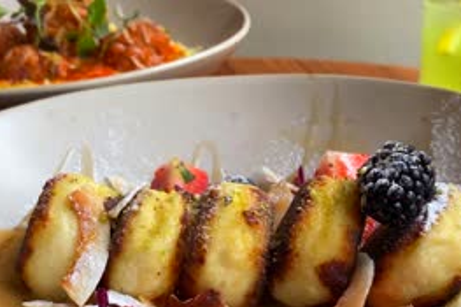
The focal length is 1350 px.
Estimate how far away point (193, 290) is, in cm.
46.7
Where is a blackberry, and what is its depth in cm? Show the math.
Location: (397, 185)
Endpoints: (386, 223), (407, 144)
Span in pixels = √((407 − 386)² + (223 − 144)²) = 82 px
True span ≈ 2.7 cm
Depth = focal length × true span / span in pixels = 1350 × 2.7 / 82 = 44.5 cm
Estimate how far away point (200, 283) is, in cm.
46.4
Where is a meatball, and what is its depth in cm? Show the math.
Location: (139, 46)
Endpoints: (106, 53), (170, 42)
Span in pixels = √((170 − 106)² + (53 − 42)²) = 65 px
True span ≈ 3.7 cm
Depth = focal length × true span / span in pixels = 1350 × 3.7 / 65 = 76.8 cm
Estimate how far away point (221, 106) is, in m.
0.577
